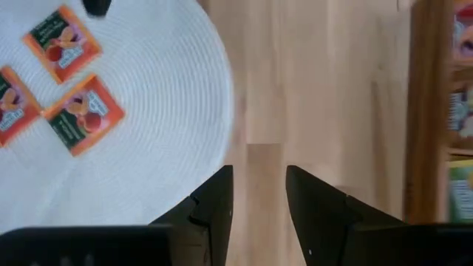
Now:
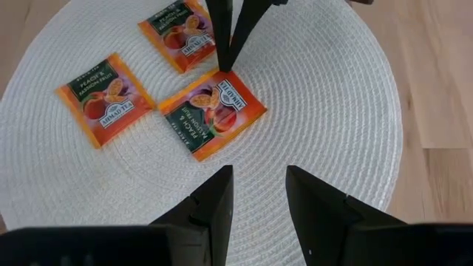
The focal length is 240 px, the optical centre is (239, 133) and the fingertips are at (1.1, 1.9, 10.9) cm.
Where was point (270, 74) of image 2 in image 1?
[131, 82]
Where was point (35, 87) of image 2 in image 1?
out of view
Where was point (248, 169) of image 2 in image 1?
[112, 161]
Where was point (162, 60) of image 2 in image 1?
[45, 71]
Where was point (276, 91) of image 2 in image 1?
[135, 97]
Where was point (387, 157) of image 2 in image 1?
[216, 150]
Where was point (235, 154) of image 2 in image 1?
[102, 150]
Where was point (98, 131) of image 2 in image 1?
out of view
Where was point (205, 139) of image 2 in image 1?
[78, 139]
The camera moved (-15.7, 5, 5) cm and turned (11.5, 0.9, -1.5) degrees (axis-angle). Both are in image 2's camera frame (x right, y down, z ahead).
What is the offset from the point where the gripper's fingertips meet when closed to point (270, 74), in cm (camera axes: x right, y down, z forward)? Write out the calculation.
Match in image 1: (131, 82)
Lens distortion: small
With the camera's turn undone = (131, 82) rotated by (-11.5, -0.9, 1.5) degrees = (130, 128)
Shift in x = 130 - 270 = -140 px
Pixels from centre = 130 - 239 = -109 px
Depth = (focal length · move right - pixels from centre · move ahead) / shift = (240 · (-15.7) - (-109) · 5) / (-140) = (-3768 - (-545)) / (-140) = -3223 / (-140) = 23.0 cm
Right of the camera = (x - centre x) · depth / focal length = (270 - 239) · 23.0 / 240 = 3.0 cm
Down from the camera = (y - centre y) · depth / focal length = (74 - 133) · 23.0 / 240 = -5.7 cm
Offset = (right, down, depth) - fingertips = (3.0, -5.7, 23.0) - (1.1, 1.9, 10.9) = (1.9, -7.6, 12.1) cm
Between the fingers? no
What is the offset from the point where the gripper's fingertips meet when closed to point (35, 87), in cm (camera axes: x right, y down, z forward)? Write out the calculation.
Match in image 1: out of view, so can't triangulate
Estimated depth ≈ 23.0 cm
Right of the camera ≈ -20.0 cm
Down from the camera ≈ -4.5 cm
Offset = (right, down, depth) - fingertips = (-20.0, -4.5, 23.0) - (1.1, 1.9, 10.9) = (-21.1, -6.4, 12.1) cm
Between the fingers? no
